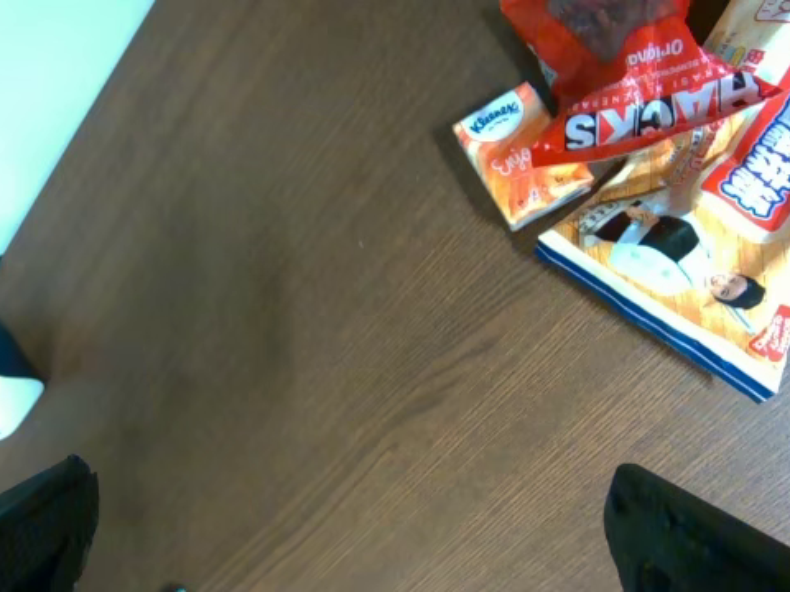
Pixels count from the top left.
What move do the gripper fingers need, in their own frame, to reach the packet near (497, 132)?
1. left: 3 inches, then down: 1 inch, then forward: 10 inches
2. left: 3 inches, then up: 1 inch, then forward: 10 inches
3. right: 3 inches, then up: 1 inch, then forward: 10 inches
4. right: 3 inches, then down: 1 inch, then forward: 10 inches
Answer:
3.
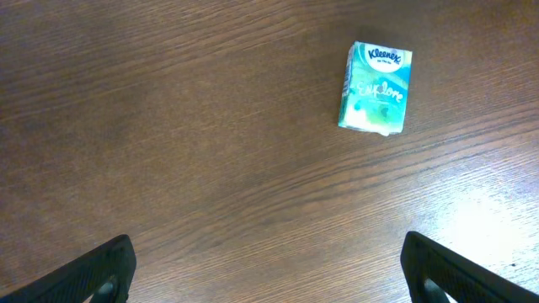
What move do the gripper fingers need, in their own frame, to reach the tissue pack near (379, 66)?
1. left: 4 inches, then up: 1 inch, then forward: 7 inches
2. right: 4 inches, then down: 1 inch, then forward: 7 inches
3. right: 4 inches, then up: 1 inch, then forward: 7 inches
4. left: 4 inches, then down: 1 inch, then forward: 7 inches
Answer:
3.
